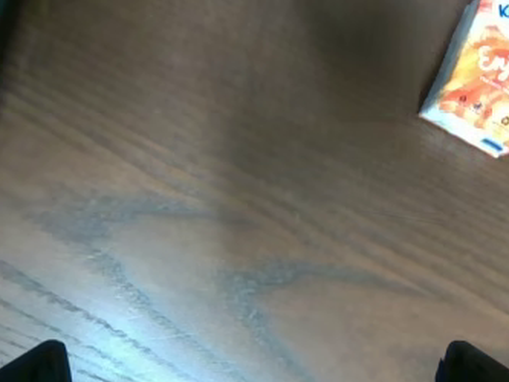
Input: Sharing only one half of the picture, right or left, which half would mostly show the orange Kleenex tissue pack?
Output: right
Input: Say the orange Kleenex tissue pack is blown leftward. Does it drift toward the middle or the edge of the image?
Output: the middle
